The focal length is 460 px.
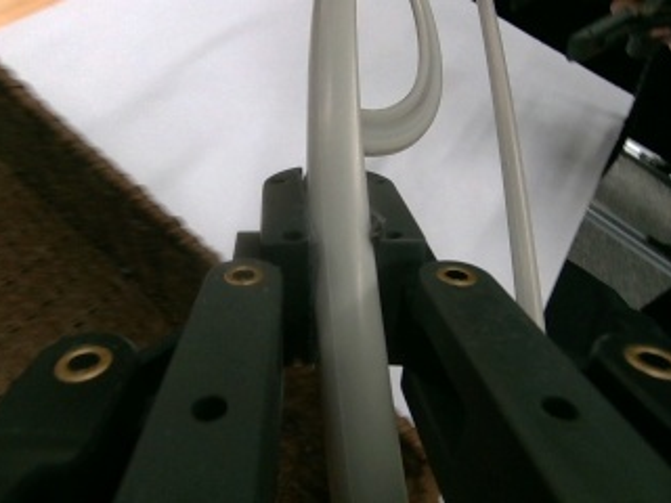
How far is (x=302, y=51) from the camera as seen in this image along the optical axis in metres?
0.454

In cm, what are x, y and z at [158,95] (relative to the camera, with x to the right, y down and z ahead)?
(-15.0, -13.2, 37.3)

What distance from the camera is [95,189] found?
0.215 metres

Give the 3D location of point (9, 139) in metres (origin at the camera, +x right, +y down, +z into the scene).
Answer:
(-0.195, -0.067, 0.255)

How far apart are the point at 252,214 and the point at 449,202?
176mm

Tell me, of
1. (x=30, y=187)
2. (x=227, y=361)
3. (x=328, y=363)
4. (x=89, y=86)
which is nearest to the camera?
(x=227, y=361)

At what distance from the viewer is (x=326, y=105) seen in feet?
0.324

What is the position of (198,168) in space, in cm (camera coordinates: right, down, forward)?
(-10.8, -6.5, 34.9)

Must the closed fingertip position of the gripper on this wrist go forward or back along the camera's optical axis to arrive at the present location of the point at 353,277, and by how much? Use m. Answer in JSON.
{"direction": "back", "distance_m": 0.023}

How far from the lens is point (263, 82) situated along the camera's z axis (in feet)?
1.364

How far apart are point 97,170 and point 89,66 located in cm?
23.4

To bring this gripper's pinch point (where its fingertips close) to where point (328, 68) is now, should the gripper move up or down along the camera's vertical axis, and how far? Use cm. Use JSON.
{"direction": "up", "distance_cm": 3.7}

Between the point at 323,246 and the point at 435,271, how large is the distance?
0.021 metres

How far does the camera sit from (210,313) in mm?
71

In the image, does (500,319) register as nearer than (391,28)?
Yes

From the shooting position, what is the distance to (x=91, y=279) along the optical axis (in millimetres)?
282

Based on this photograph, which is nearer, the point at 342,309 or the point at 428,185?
the point at 342,309

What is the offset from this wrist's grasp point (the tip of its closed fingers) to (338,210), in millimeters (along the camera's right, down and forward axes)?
(5, -3, -18)

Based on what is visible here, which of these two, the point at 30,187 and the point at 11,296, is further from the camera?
the point at 30,187

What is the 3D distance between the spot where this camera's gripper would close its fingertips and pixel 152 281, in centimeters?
18.8

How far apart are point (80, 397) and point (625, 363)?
7.5 cm

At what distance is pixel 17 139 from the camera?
242 mm

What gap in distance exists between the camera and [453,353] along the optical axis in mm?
69

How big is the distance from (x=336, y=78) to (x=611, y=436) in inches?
3.23

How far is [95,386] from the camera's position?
0.190 feet

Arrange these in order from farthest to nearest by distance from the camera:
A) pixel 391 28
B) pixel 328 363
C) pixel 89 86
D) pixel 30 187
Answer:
pixel 391 28
pixel 89 86
pixel 30 187
pixel 328 363

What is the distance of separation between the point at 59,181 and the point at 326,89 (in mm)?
213
